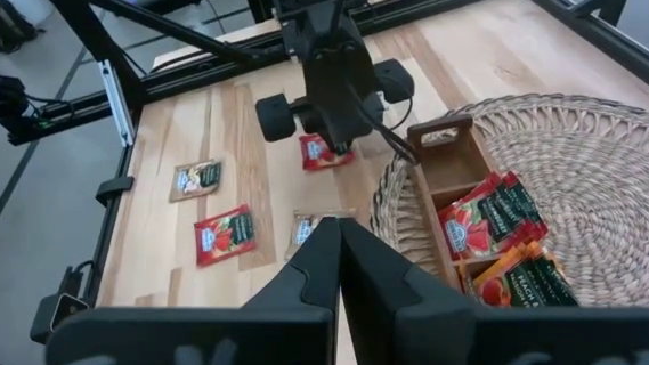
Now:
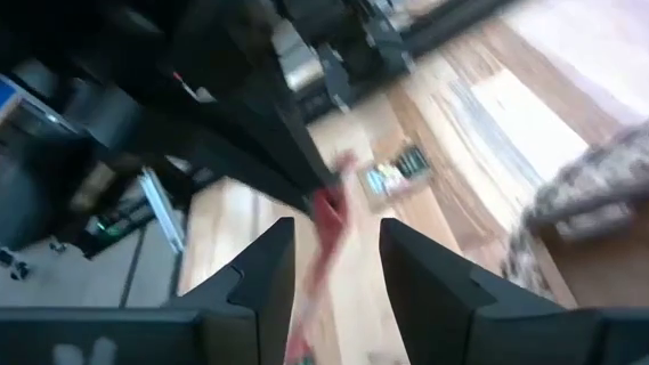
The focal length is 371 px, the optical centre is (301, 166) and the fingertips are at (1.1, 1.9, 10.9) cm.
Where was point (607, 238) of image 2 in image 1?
[442, 148]
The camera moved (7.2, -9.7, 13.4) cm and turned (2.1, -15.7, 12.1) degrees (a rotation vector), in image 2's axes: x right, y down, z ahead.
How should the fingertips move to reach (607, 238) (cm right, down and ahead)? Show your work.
Same point in image 1: (442, 148)
Lens distortion: small
With the camera's turn undone = (442, 148) rotated by (-2.1, 15.7, -12.1) degrees = (567, 114)
Shift in y = 114 - 238 = -124 px
Pixels from centre = 114 - 166 = -52 px
Depth = (focal length × move down - pixels from centre × move ahead) / shift = (371 × (-9.7) - (-52) × 13.4) / (-124) = (-3598.7 - (-696.8)) / (-124) = -2901.9 / (-124) = 23.4 cm
Right of the camera ≈ 19.5 cm
Down from the camera ≈ 4.6 cm
From the fingertips = (right, down, depth) - fingertips = (19.5, 4.6, 23.4) - (1.1, 1.9, 10.9) = (18.4, 2.7, 12.5) cm
Between the fingers? no
